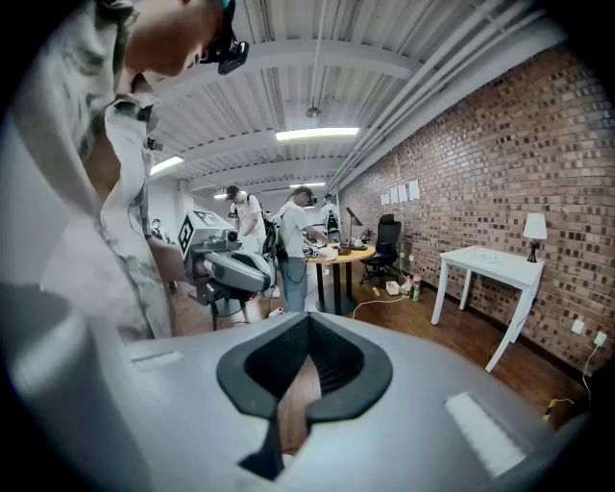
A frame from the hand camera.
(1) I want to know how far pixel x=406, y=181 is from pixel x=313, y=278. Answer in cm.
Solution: About 237.4 centimeters, straight-line.
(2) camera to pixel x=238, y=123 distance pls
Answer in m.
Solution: Its depth is about 1.945 meters.
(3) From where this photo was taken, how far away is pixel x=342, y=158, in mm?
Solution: 3978 millimeters, roughly.
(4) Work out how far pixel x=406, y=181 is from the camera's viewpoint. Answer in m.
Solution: Estimated at 1.988 meters.
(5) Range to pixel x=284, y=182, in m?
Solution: I'd estimate 4.810 meters.
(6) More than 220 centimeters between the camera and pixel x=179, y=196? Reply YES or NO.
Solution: YES
